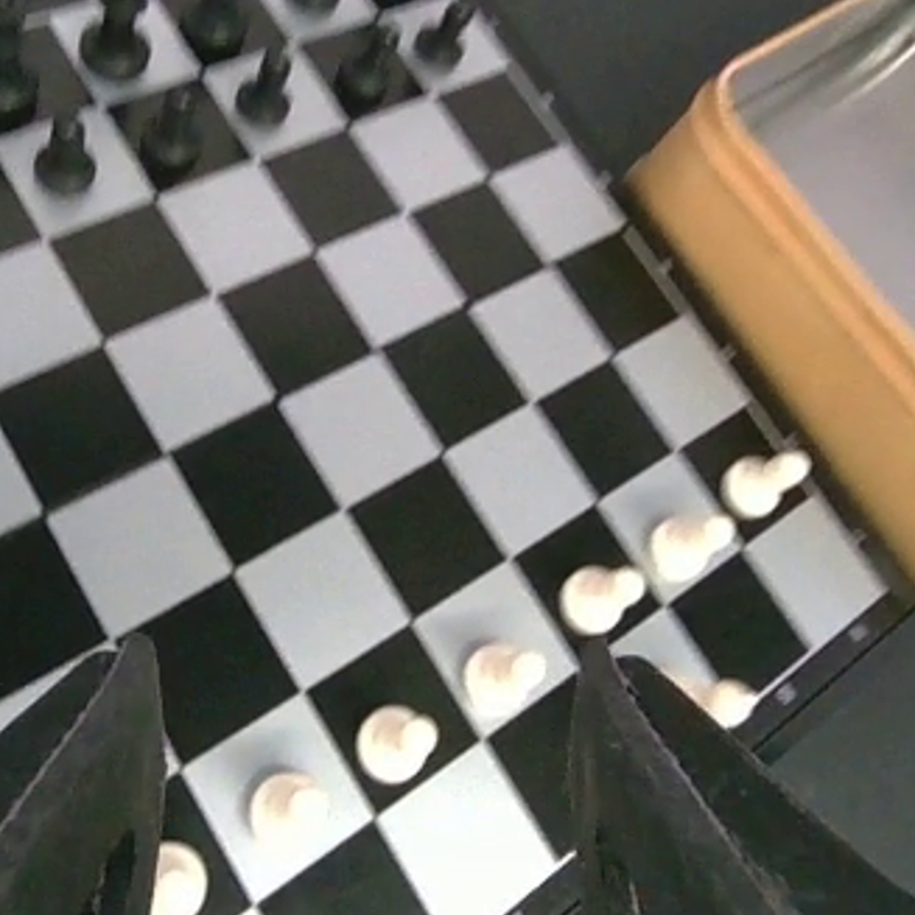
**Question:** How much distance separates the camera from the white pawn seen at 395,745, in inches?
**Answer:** From the lens, the white pawn seen at 395,745 is about 9.5in away.

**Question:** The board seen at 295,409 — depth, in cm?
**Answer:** From the lens, the board seen at 295,409 is about 27.6cm away.

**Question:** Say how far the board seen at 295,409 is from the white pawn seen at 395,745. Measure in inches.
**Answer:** The distance of the board seen at 295,409 from the white pawn seen at 395,745 is about 3.3in.

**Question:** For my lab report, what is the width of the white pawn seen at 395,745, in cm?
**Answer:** The physical width of the white pawn seen at 395,745 comes out to 1.7cm.

